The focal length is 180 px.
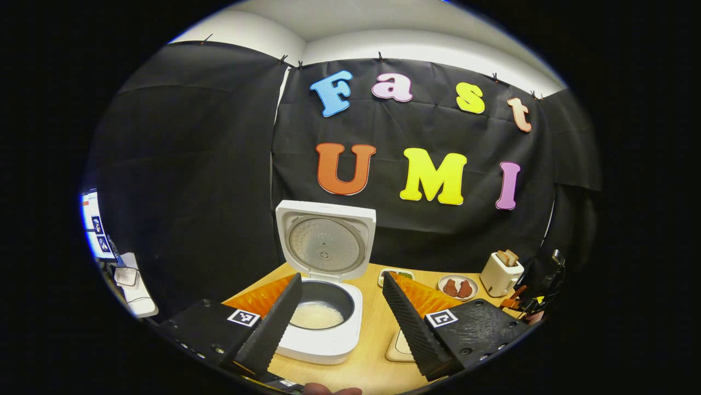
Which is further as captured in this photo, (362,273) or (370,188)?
(370,188)

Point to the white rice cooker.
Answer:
[320,343]

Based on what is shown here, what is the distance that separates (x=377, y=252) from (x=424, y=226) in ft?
0.942

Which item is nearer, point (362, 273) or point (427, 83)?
point (362, 273)

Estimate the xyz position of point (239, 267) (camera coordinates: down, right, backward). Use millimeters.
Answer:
(431, -643, -785)

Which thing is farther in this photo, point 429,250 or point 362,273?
point 429,250

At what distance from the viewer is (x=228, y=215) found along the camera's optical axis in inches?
28.67

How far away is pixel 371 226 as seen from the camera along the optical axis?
1.144ft

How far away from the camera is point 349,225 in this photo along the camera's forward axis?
35.8cm

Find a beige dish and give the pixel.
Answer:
[401, 348]

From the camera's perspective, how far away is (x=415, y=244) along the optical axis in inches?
32.30

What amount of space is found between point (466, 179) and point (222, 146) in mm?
1204

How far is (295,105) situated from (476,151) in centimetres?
102.3

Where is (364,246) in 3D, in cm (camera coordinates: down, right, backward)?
(11.4, 2.9, -37.4)

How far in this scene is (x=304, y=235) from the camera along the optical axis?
0.385m

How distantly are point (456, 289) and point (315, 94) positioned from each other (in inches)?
50.86

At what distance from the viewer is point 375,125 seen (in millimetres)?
787

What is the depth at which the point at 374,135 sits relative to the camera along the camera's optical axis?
2.612 ft

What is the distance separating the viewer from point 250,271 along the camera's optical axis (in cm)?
84.7
